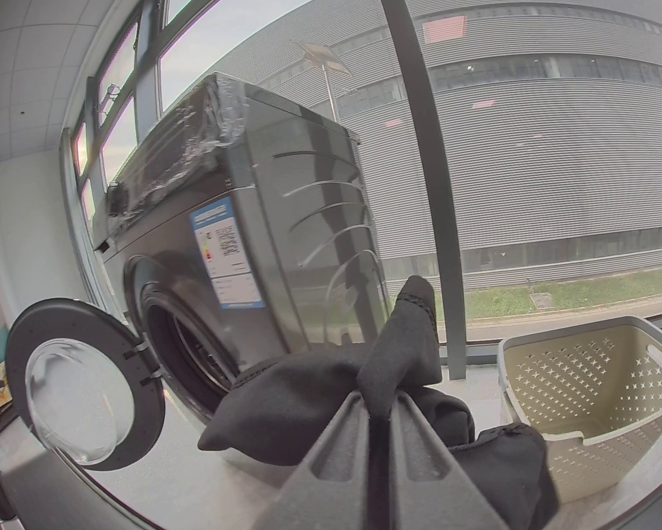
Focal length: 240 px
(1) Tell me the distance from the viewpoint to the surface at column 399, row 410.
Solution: around 7.1 centimeters
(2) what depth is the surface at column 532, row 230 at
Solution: around 60.1 centimeters
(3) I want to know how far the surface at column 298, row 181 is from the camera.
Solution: around 28.9 centimeters
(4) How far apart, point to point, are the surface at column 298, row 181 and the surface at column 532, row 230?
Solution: around 77.3 centimeters
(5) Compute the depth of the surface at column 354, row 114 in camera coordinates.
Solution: around 73.9 centimeters
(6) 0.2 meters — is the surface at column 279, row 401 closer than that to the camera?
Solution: yes
